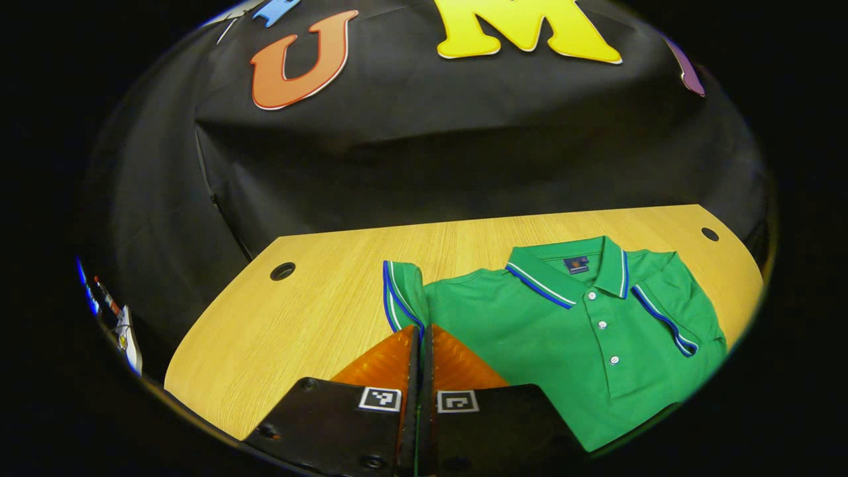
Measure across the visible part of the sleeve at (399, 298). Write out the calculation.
Real size ≈ 3.3 cm
Endpoints: (383, 300), (424, 296)
Apparent size = √((424 - 383)² + (300 - 296)²) = 41 px
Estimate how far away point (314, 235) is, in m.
0.459
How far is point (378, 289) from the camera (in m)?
0.264
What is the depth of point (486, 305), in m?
0.203
